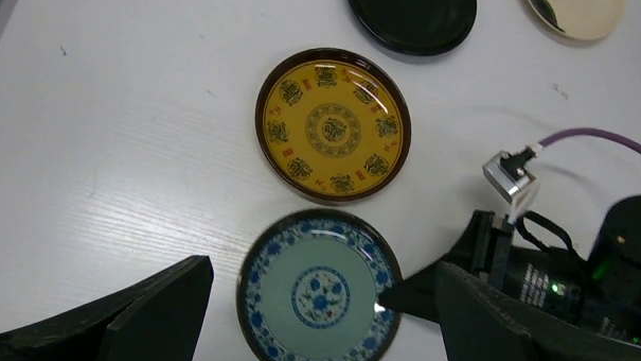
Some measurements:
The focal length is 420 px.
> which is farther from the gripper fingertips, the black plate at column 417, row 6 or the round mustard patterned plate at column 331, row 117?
the black plate
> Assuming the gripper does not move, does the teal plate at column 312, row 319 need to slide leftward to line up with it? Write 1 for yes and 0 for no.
0
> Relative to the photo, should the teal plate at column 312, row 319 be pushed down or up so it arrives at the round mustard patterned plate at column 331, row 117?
up
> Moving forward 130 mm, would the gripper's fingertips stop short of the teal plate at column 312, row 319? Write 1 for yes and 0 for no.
0
